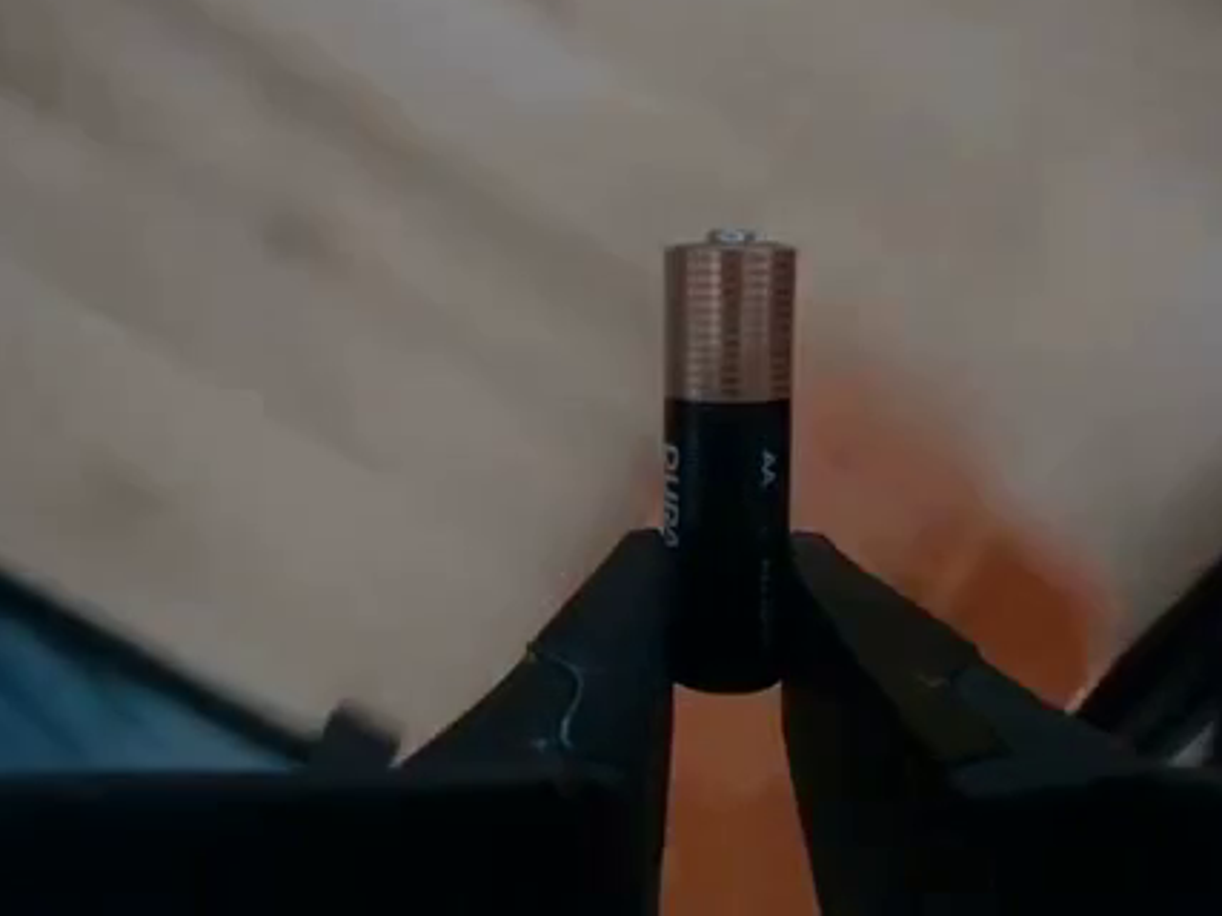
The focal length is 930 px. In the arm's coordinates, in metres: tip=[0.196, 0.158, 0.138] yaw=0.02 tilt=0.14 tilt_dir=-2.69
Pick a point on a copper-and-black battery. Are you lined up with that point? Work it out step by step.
Copper-and-black battery: at (734, 270)
Going straight down, the gripper lands at: (727, 567)
Offset right in the picture ≈ -0.001 m
Offset up in the picture ≈ 0.035 m
Picture right, in the arm's axes = (cos(yaw), sin(yaw)) = (cos(0.02), sin(0.02)) = (1.000, 0.020)
Picture up, in the arm's axes = (-sin(yaw), cos(yaw)) = (-0.020, 1.000)
Move = offset right * picture right + offset up * picture up = -0.001 * (1.000, 0.020) + 0.035 * (-0.020, 1.000) = (-0.002, 0.035) m
Target = tip + move = (0.196, 0.158) + (-0.002, 0.035) = (0.194, 0.193) m
Distance to move = sqrt((-0.002)^2 + 0.035^2) = 0.035 m
Lined up (within 0.02 m)? 0.035 >= 0.02, so no
